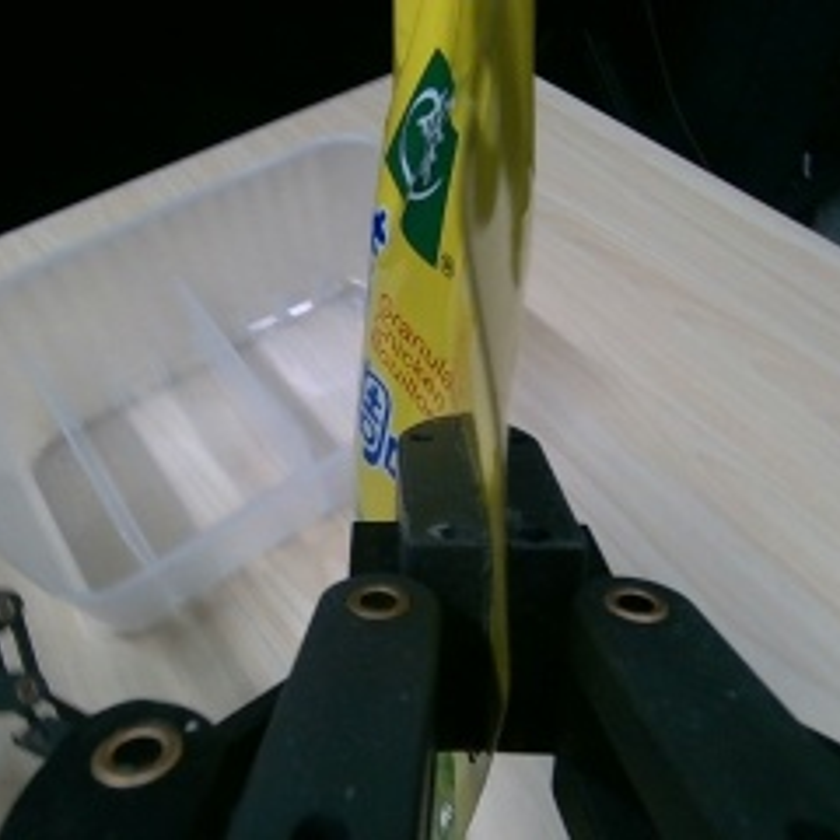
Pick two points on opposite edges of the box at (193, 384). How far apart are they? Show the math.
Physical size ≈ 16.2 cm
Edges: (125, 227), (264, 548)
Size in the image = √((264 − 125)² + (548 − 227)²) = 350 px
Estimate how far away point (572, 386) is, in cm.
39.0
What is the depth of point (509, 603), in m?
0.08
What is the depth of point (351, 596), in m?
0.07
